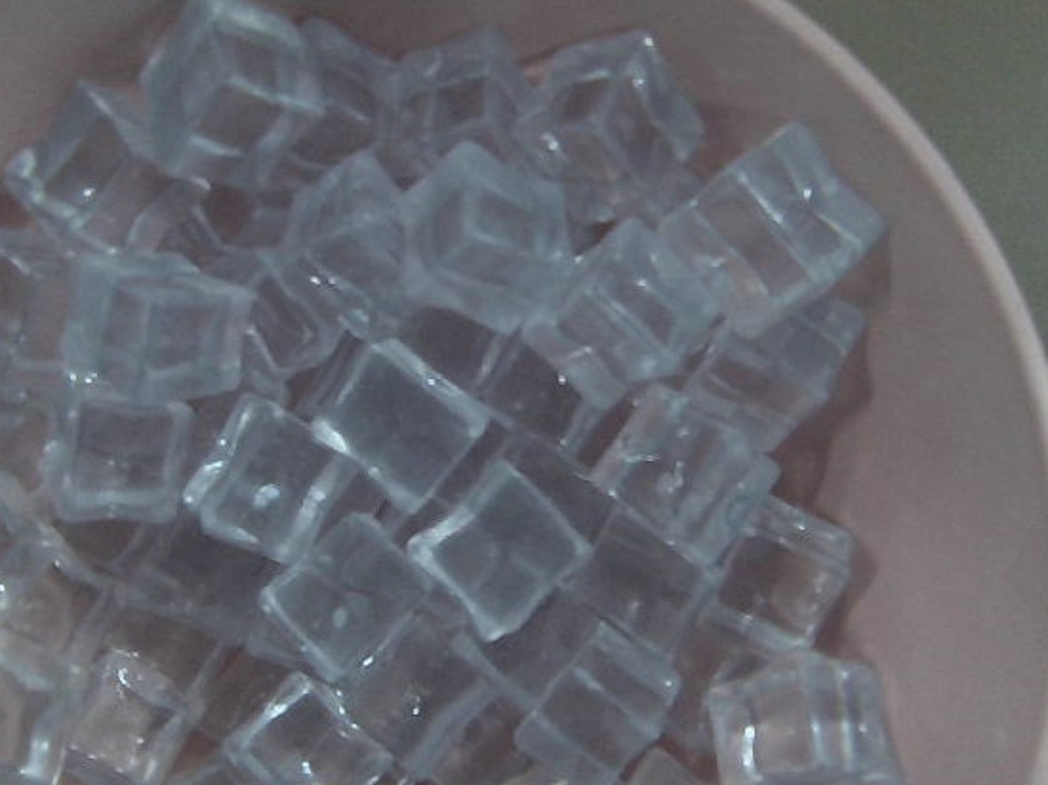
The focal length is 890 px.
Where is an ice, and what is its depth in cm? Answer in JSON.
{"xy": [427, 458], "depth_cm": 16.7}
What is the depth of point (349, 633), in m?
0.169
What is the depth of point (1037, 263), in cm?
23.6
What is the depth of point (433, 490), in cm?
16.8
